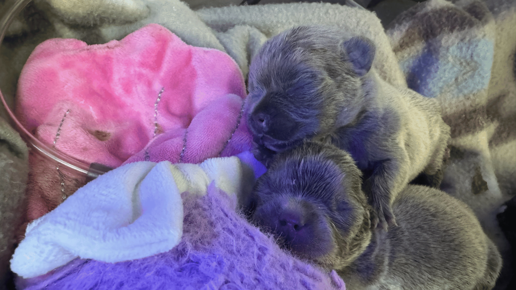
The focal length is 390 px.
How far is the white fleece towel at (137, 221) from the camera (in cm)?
11.5
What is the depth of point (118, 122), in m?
0.209
